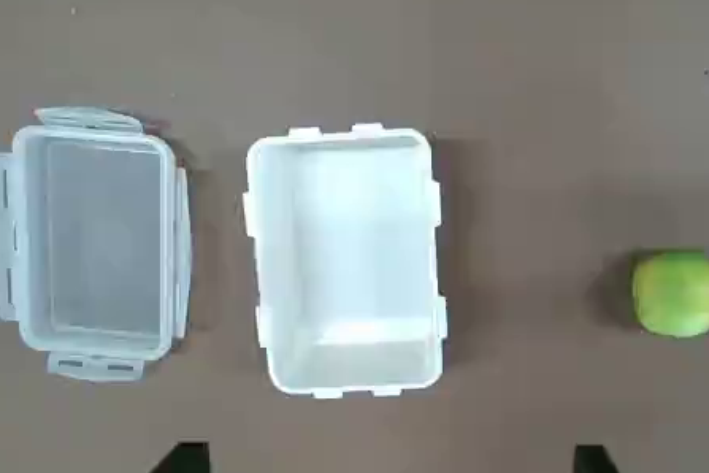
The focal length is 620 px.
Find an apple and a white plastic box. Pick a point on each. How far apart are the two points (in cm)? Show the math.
Apple: at (678, 296), depth: about 54.9 cm
White plastic box: at (343, 261), depth: about 61.6 cm
Gap across the image: about 30.9 cm
Depth gap = 61.6 - 54.9 = 6.7 cm
Straight-line distance = sqrt(gap across the image^2 + depth gap^2) = sqrt(30.9^2 + 6.7^2) = 31.6 cm
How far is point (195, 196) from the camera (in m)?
0.61
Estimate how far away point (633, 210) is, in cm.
60.4
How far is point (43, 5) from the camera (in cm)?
57.9
